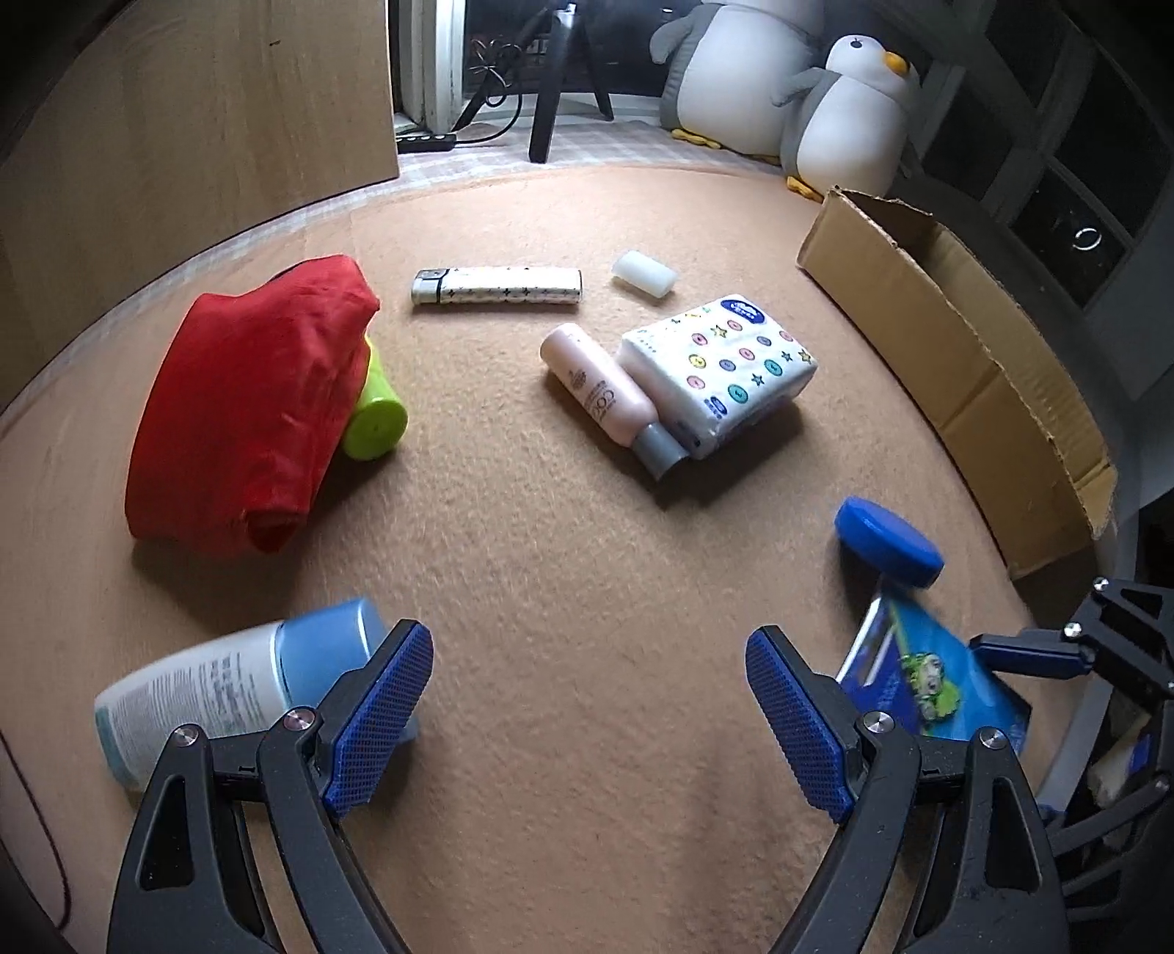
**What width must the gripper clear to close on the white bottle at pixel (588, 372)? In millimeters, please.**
20 millimeters

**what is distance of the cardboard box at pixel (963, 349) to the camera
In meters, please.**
0.164 meters

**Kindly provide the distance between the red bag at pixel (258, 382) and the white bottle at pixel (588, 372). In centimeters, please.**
11.4 centimeters

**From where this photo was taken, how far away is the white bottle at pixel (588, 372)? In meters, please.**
0.162 meters

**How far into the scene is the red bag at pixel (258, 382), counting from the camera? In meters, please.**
0.102 meters

